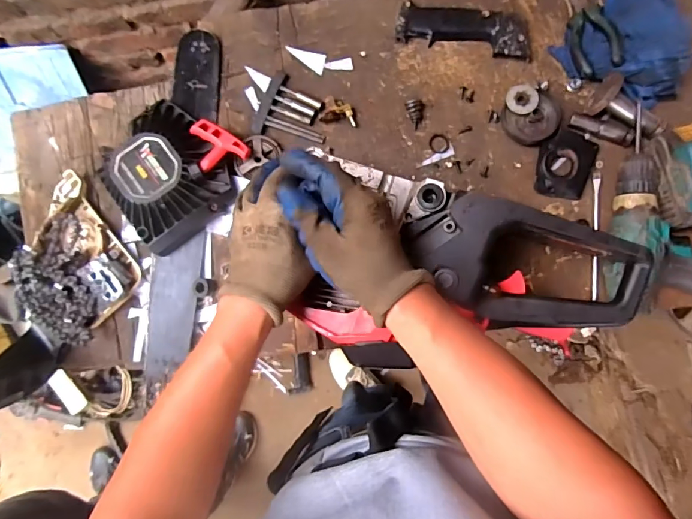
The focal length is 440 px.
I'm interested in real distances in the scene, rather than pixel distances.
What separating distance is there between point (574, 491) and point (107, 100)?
702 mm

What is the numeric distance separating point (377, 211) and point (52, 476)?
1720 millimetres

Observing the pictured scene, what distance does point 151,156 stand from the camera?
54.3cm

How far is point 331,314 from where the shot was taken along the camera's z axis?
454 millimetres

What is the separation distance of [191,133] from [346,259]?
0.33 metres

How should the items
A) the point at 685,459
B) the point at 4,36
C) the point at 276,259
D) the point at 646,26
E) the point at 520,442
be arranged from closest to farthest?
the point at 520,442
the point at 276,259
the point at 646,26
the point at 4,36
the point at 685,459

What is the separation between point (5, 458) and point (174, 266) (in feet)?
4.77

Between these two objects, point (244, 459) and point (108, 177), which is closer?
point (108, 177)

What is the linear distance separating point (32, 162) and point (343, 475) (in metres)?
0.59

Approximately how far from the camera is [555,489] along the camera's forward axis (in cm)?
30.2

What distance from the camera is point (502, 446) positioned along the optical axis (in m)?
0.32

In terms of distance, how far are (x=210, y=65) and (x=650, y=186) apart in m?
0.59

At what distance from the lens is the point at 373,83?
59.5 centimetres

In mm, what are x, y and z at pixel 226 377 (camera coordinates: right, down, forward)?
(-105, 103, 384)

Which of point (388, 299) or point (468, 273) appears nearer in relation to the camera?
point (388, 299)

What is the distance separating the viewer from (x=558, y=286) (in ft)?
1.84

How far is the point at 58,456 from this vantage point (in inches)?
59.84

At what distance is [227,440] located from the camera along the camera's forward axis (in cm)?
39.5

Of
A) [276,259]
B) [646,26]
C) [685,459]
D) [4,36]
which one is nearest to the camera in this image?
[276,259]

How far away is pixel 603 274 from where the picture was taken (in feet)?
1.79

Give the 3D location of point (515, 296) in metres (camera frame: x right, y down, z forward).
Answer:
(0.177, 0.038, 0.459)

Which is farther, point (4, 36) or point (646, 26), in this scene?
point (4, 36)

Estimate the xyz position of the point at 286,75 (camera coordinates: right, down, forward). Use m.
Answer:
(-0.082, -0.251, 0.601)
